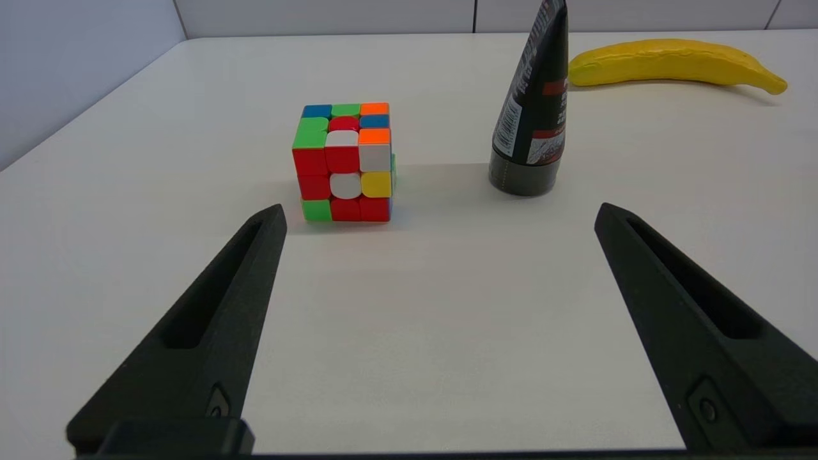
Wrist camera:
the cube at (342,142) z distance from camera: 9.2 inches.
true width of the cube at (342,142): 2.3 inches.
